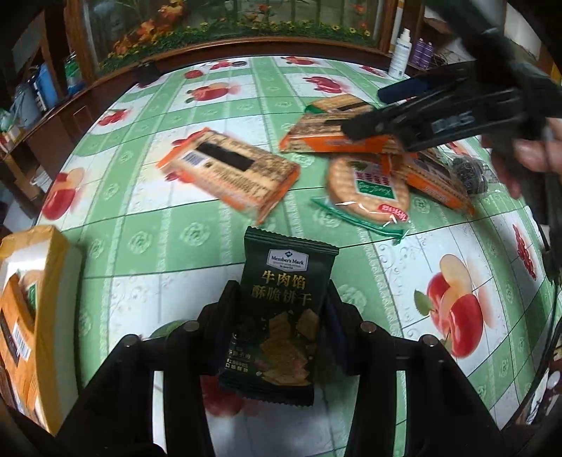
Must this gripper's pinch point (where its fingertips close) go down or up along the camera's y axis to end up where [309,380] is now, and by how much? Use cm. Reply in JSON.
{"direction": "down", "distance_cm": 3.9}

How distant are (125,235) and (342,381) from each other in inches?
7.52

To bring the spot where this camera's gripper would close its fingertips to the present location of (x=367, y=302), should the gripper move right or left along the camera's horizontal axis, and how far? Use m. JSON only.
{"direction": "right", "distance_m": 0.058}

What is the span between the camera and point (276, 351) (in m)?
0.096

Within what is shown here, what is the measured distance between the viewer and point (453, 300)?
125 mm

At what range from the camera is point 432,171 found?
0.159 m

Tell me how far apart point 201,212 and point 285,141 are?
0.103 metres

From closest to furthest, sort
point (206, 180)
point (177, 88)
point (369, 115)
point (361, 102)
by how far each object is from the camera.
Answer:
point (369, 115) → point (206, 180) → point (361, 102) → point (177, 88)

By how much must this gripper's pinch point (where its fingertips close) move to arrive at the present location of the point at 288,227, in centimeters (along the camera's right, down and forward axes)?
(0.8, -3.8, 2.5)

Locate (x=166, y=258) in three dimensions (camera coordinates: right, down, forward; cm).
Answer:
(-8.0, 1.9, 13.9)

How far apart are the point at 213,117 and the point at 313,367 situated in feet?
0.921

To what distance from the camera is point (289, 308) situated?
10.4 centimetres

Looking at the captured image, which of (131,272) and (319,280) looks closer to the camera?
(319,280)

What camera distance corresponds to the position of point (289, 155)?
200mm

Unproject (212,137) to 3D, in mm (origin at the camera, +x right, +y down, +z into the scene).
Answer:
(-62, -87, 182)

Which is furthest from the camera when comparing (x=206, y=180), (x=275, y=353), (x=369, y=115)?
(x=206, y=180)

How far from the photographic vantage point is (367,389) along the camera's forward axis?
0.048 m

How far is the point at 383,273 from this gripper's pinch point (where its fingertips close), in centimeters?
7.5

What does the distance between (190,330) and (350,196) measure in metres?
0.135

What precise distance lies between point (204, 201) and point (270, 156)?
0.064 metres

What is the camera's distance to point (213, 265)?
13.9 centimetres

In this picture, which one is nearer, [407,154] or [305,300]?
[305,300]

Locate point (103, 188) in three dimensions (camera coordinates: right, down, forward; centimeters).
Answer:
(-19.3, -4.8, 17.6)

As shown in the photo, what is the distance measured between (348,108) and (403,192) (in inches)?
5.36

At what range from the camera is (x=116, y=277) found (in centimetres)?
12.8

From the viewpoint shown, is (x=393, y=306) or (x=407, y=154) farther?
(x=407, y=154)

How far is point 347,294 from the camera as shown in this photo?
13.0 centimetres
